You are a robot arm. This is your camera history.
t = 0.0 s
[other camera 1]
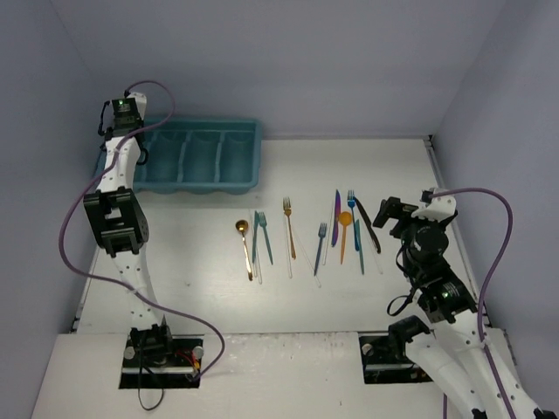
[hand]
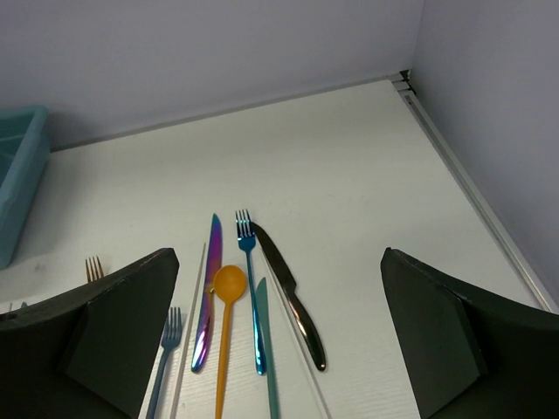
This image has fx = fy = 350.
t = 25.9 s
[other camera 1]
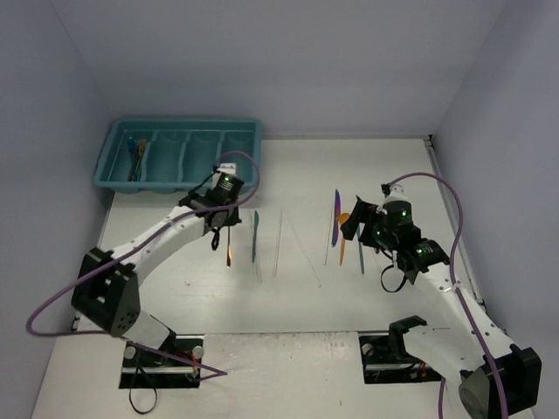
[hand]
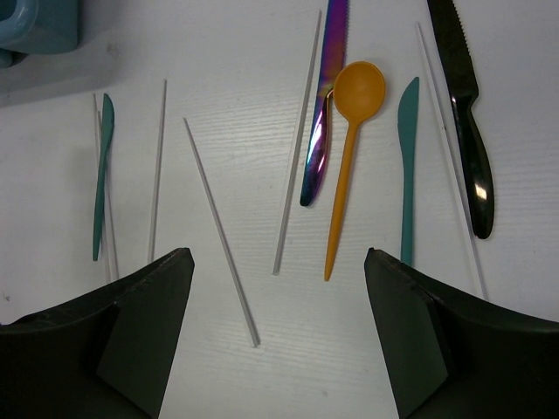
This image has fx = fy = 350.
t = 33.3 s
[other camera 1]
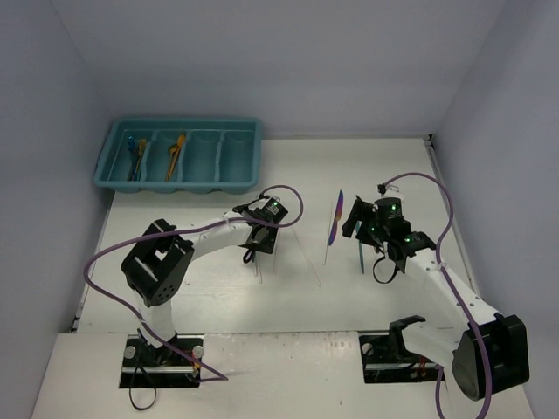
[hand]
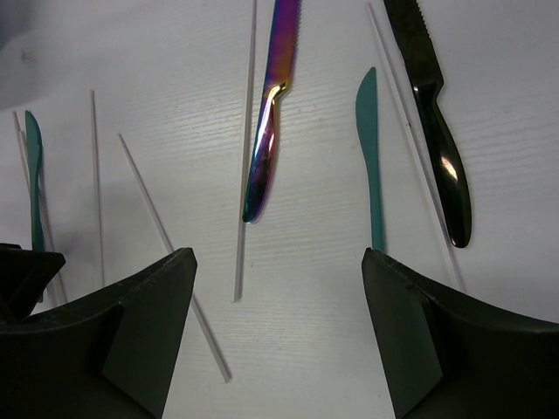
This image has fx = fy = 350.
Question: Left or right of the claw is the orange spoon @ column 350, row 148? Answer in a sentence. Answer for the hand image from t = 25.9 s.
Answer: Compared with the jaws, the orange spoon @ column 350, row 148 is off to the right.

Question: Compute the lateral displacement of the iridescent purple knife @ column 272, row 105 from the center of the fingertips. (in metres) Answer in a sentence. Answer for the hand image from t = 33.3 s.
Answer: The side-to-side move that centers the gripper on the iridescent purple knife @ column 272, row 105 is 0.004 metres left.

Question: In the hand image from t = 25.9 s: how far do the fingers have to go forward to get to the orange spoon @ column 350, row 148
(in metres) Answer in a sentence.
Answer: Along where the gripper points, the separation between its tips and the orange spoon @ column 350, row 148 is 0.134 metres.

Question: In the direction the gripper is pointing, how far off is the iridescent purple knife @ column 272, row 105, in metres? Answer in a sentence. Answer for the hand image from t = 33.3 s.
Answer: The iridescent purple knife @ column 272, row 105 lies ahead of the gripper tips, along the gripper axis, by 0.138 metres.

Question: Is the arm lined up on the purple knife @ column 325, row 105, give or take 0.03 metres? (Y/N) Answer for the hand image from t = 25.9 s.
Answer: N

